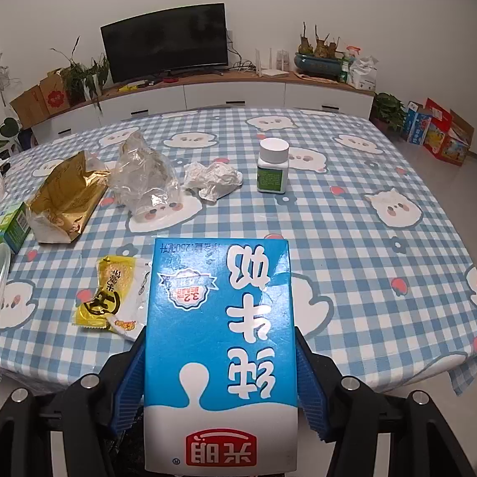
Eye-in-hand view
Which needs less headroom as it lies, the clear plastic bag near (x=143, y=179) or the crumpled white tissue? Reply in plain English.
The crumpled white tissue is less tall.
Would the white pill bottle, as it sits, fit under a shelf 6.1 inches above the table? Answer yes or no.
Yes
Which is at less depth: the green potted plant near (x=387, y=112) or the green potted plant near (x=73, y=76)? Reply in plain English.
The green potted plant near (x=73, y=76) sits closer.
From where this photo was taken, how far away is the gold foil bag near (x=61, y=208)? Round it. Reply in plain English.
Roughly 13 inches.
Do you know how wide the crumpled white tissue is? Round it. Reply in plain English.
Best guess: 3 inches.
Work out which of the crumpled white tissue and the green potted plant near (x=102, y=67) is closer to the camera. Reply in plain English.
Looks like the crumpled white tissue.
